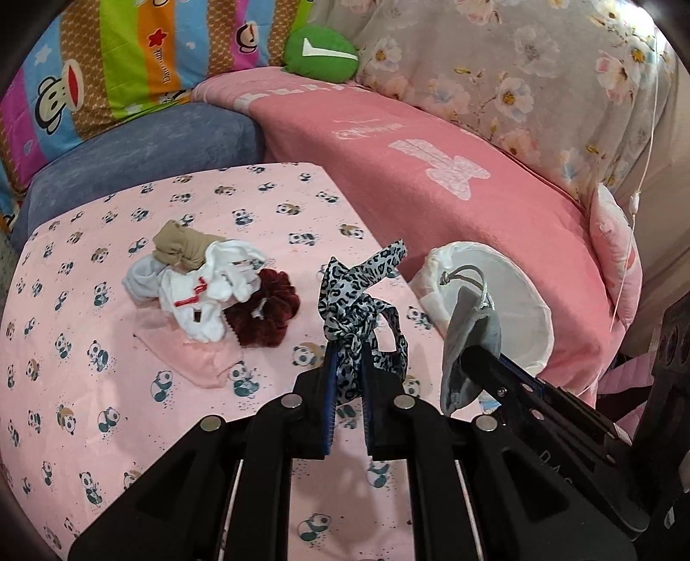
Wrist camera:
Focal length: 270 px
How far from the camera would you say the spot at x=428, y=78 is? 31.7 inches
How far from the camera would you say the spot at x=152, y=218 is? 11.8 inches
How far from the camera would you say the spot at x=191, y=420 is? 7.1 inches
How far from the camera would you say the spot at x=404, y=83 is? 35.0 inches
